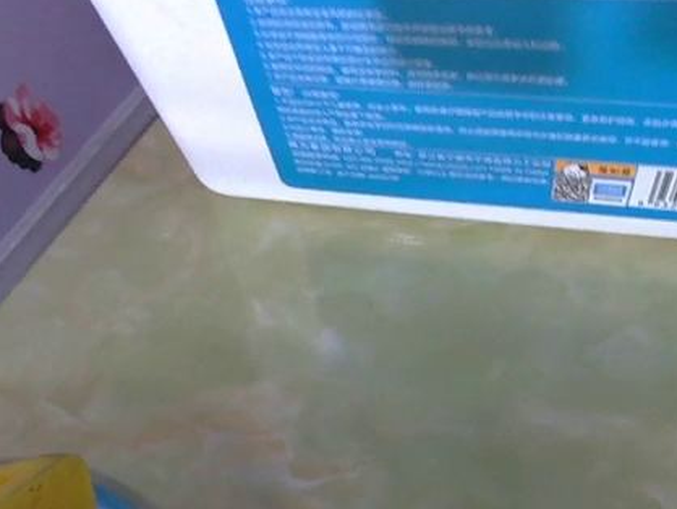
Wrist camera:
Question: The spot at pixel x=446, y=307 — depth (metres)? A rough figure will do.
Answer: 0.22 metres

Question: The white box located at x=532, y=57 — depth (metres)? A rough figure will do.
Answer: 0.17 metres

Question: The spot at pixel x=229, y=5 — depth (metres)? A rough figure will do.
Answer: 0.18 metres

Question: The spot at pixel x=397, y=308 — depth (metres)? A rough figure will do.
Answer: 0.22 metres

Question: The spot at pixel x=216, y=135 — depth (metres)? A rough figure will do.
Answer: 0.23 metres

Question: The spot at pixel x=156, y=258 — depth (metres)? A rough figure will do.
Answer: 0.26 metres

